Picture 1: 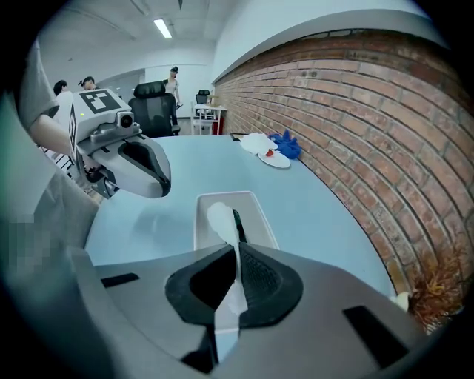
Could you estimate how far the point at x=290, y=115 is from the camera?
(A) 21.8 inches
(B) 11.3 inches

(A) 21.8 inches

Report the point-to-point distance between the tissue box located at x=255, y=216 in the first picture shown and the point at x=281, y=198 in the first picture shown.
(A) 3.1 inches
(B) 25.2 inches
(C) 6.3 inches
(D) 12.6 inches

(C) 6.3 inches

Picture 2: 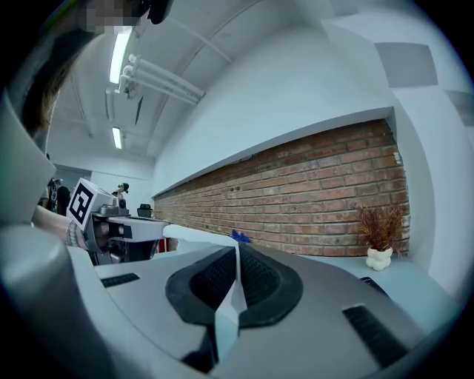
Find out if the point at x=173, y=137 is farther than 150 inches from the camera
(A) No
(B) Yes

(A) No

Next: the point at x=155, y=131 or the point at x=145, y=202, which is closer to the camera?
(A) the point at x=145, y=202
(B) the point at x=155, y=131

(B) the point at x=155, y=131

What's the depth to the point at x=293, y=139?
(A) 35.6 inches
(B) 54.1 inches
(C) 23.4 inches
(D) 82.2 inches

(C) 23.4 inches

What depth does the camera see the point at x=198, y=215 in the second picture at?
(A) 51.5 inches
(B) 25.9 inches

(A) 51.5 inches

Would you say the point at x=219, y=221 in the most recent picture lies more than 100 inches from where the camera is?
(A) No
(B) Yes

(A) No

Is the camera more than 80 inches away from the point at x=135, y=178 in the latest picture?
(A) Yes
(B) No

(A) Yes

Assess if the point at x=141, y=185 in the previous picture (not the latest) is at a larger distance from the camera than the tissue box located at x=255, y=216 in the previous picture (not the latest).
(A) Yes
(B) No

(B) No

